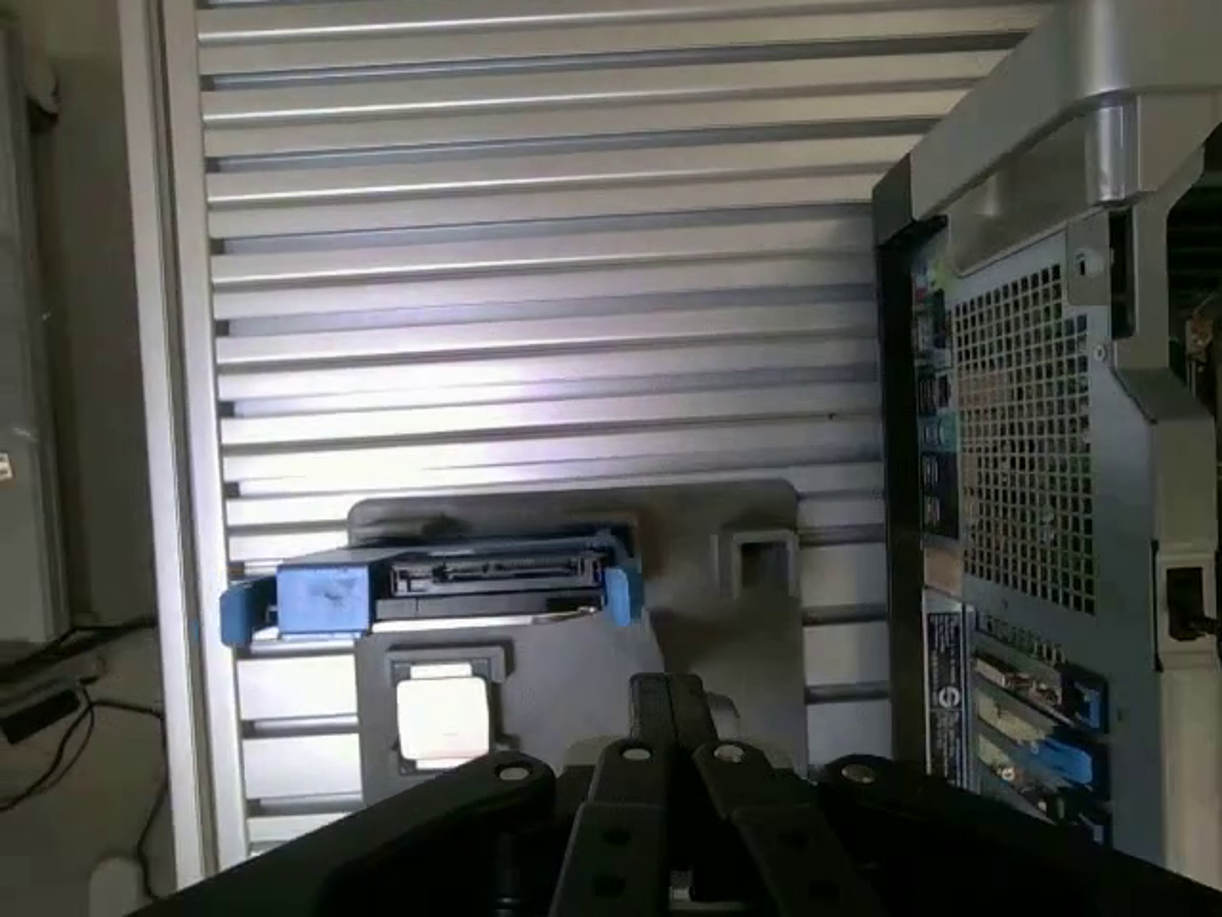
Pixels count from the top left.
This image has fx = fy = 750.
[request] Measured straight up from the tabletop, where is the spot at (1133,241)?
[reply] Around 15 centimetres
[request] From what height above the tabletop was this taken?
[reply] Around 36 centimetres
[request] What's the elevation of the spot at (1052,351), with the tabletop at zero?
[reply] Around 12 centimetres
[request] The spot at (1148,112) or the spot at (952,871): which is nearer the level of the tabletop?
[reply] The spot at (1148,112)
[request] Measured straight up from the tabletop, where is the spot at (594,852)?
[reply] Around 28 centimetres
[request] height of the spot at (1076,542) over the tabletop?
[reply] Around 13 centimetres
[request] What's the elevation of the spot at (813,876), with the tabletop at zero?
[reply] Around 29 centimetres
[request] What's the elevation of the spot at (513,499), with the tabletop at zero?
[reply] Around 0 centimetres
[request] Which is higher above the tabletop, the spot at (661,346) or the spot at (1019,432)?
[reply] The spot at (1019,432)
